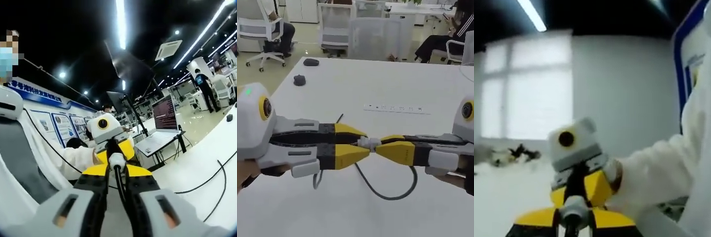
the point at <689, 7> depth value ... 1.80 meters
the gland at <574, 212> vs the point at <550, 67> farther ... The point at <550, 67>
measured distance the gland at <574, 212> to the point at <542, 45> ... 2.93 meters
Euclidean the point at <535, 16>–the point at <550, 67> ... 0.87 meters
